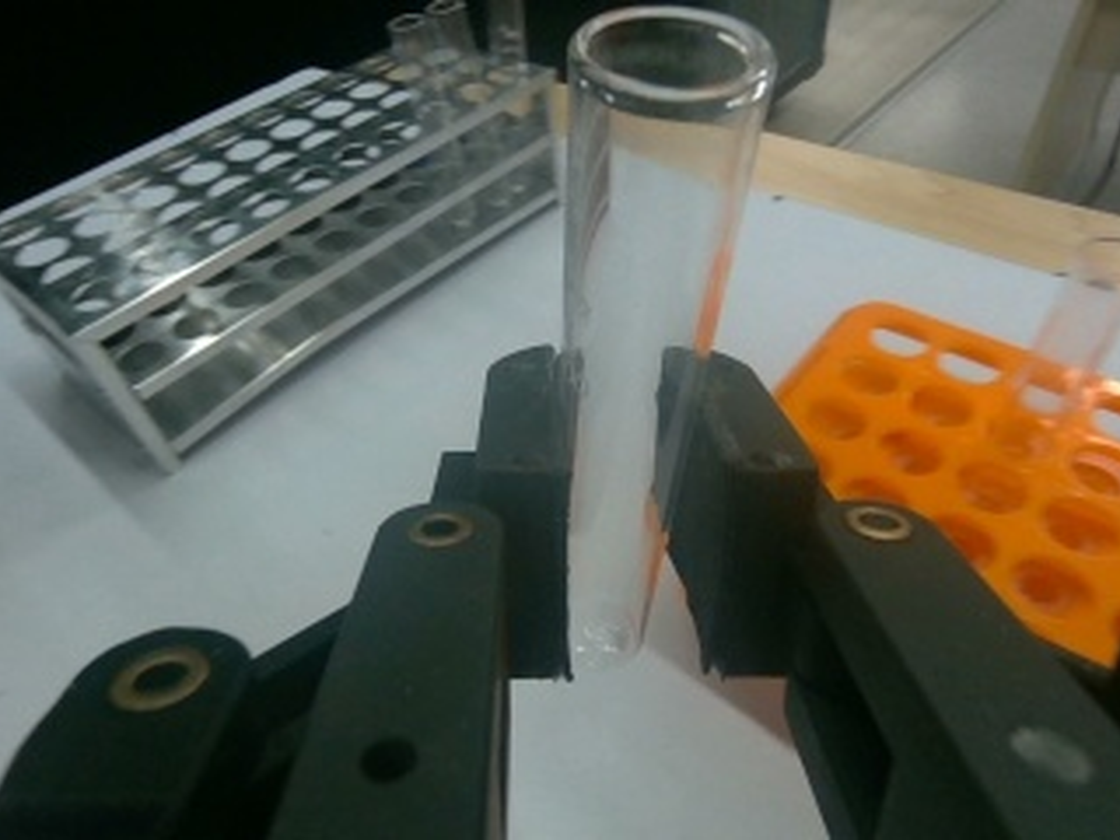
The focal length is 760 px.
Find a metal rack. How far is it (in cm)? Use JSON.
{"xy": [201, 267], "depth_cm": 27.4}
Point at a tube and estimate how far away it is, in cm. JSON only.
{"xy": [670, 64], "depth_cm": 6.8}
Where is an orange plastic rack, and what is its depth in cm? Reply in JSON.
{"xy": [1118, 512], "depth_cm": 19.4}
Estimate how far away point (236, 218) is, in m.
0.293
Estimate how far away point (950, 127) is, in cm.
186.0
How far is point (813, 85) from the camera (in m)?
2.066
